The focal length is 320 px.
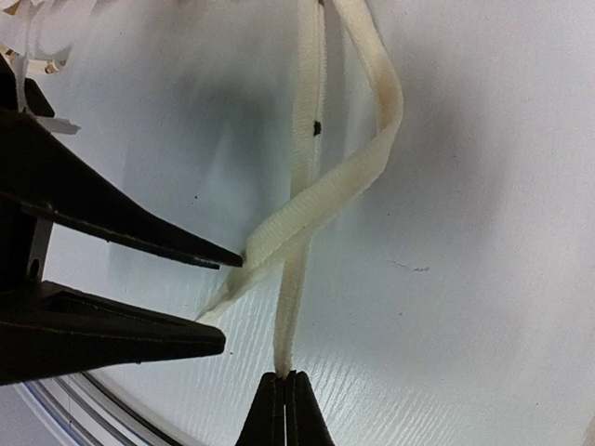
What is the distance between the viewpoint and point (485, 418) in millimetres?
106

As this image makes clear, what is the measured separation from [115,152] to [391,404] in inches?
7.74

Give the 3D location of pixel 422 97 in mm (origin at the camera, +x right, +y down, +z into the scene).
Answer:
(55, -52, 118)

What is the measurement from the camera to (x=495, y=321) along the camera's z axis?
0.354 ft

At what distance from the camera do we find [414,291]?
0.389 ft

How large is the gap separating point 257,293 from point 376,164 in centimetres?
7.4

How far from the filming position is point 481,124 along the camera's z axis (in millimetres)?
111

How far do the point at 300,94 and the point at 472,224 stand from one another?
0.09 meters

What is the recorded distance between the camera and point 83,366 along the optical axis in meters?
0.06

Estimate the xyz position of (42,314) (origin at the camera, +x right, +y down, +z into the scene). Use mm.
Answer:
(-63, 23, 61)

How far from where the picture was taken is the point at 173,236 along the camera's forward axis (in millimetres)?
83

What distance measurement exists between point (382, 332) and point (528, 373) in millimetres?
72

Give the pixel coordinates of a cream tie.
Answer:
[344,180]

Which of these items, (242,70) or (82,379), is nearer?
(242,70)

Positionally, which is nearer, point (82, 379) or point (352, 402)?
point (352, 402)

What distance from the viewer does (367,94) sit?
0.12 m

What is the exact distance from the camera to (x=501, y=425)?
4.06 inches

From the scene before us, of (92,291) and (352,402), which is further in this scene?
(92,291)
